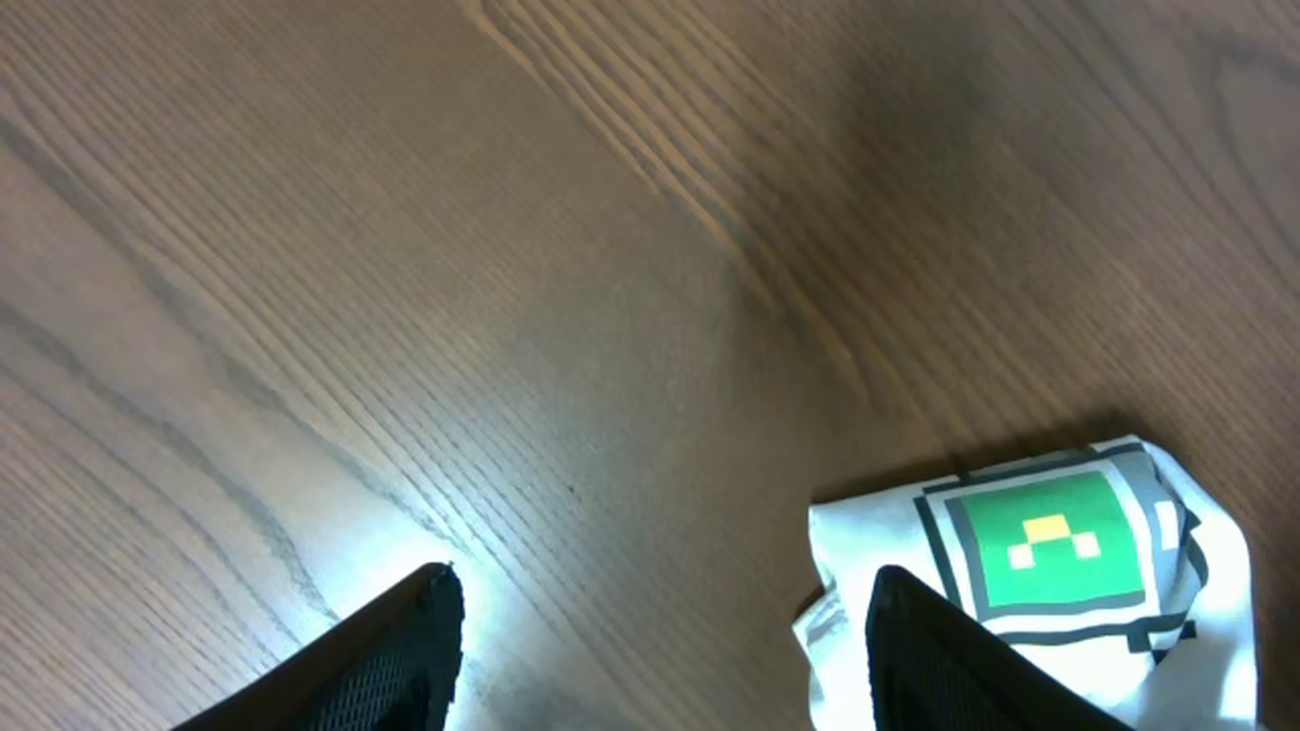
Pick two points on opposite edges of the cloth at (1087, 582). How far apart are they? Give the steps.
Actual size ≈ 17.4 cm
Edge pixels: (823, 584), (1247, 582)
Size in pixels = √((1247 - 823)² + (584 - 582)²) = 424 px
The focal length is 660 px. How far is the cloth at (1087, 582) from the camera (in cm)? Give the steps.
Distance from the camera = focal length × actual size / size in pixels = 660 × 17.4 / 424 = 27.1 cm
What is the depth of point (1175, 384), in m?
0.328
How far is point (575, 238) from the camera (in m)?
0.313
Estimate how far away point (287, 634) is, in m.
0.303
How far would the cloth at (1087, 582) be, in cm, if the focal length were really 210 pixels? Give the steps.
Distance from the camera = focal length × actual size / size in pixels = 210 × 17.4 / 424 = 8.6 cm
